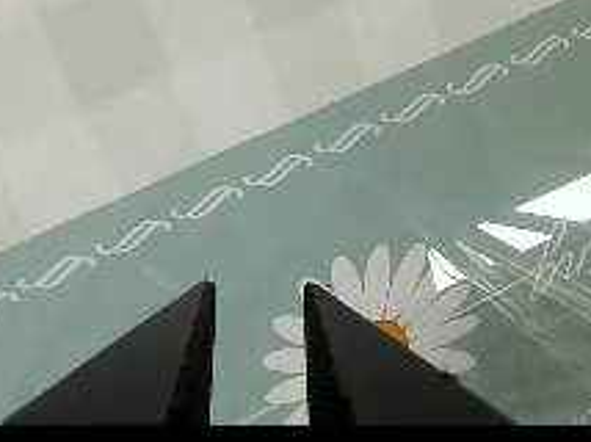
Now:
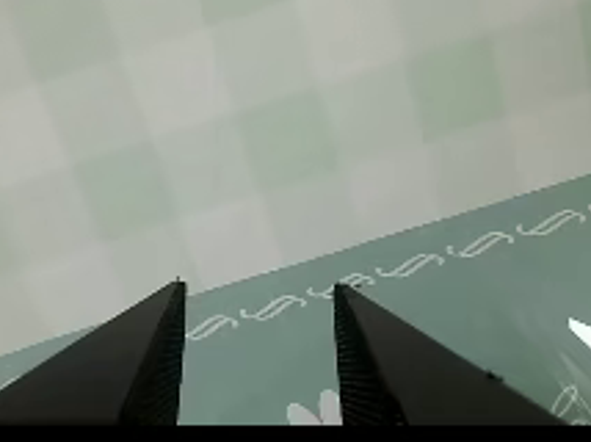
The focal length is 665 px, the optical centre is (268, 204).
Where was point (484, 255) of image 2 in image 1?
[483, 90]
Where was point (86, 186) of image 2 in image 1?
[61, 39]
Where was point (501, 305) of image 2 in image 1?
[500, 142]
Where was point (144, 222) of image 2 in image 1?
[134, 80]
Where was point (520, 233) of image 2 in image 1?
[514, 64]
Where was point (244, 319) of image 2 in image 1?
[251, 186]
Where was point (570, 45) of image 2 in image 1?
out of view
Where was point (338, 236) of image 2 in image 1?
[344, 80]
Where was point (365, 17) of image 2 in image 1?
out of view
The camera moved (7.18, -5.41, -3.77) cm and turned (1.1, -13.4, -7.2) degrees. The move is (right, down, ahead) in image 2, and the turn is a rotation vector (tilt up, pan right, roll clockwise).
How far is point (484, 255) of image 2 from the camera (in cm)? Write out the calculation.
Match in image 1: (483, 90)
Lens distortion: small
Corrected for the turn = (483, 90) rotated by (-1.1, 13.4, 7.2) degrees = (685, 132)
Parallax in x = 685 − 484 = 201 px
Pixels from centre = 685 − 268 = 417 px
Depth = (focal length × move right − pixels from centre × move ahead) ÷ parallax = (665 × 7.18 − 417 × (-3.77)) ÷ 201 = (4774.7 − (-1572.09)) ÷ 201 = 6346.79 ÷ 201 = 31.6 cm
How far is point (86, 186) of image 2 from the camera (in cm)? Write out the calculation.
Match in image 1: (61, 39)
Lens distortion: small
Corrected for the turn = (61, 39) rotated by (-1.1, 13.4, 7.2) degrees = (243, 45)
Parallax in x = 243 − 86 = 157 px
Pixels from centre = 243 − 268 = -25 px
Depth = (focal length × move right − pixels from centre × move ahead) ÷ parallax = (665 × 7.18 − (-25) × (-3.77)) ÷ 157 = (4774.7 − 94.25) ÷ 157 = 4680.45 ÷ 157 = 29.8 cm
